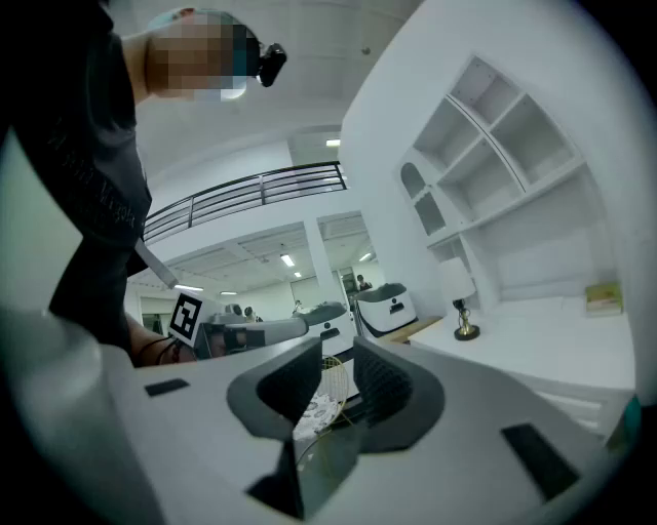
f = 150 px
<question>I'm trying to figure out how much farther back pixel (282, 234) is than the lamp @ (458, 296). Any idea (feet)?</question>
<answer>8.2 feet</answer>
